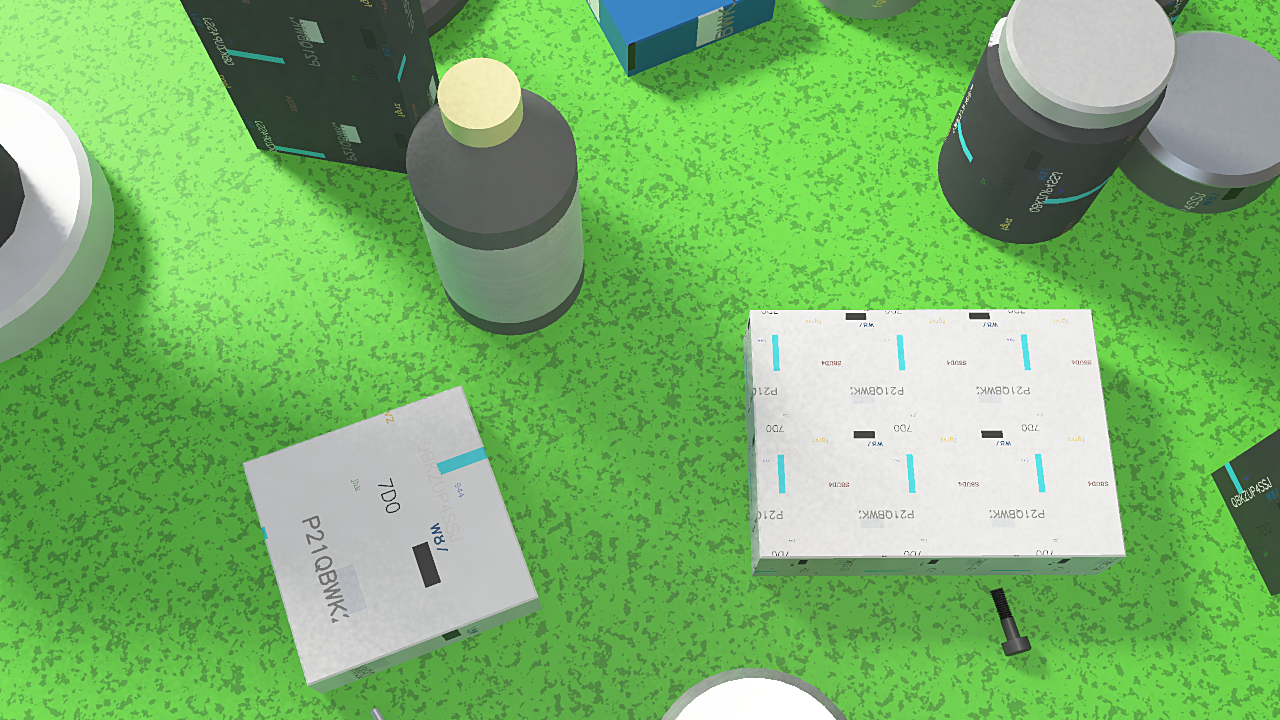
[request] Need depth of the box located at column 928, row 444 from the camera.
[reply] Approximately 21.4 inches.
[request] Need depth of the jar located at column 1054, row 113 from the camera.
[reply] Approximately 20.4 inches.
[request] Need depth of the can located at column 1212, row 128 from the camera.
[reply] Approximately 23.7 inches.
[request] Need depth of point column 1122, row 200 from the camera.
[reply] Approximately 24.7 inches.
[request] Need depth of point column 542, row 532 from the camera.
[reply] Approximately 22.3 inches.
